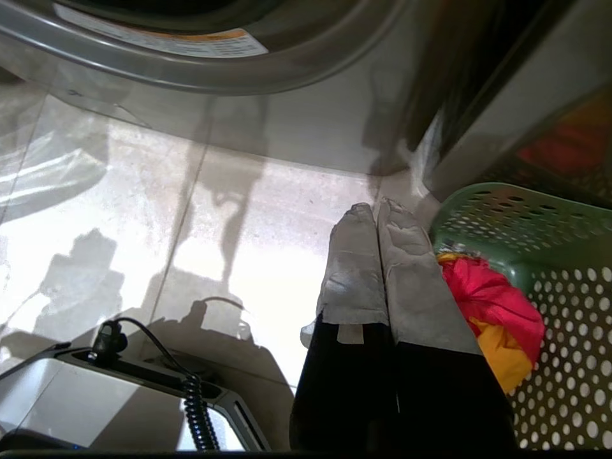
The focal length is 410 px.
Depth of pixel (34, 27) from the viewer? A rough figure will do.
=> The depth is 472 millimeters.
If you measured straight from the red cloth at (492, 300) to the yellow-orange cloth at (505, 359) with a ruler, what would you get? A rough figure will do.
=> The distance is about 90 millimeters.
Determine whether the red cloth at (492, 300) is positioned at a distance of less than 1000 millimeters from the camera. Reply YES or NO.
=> YES.
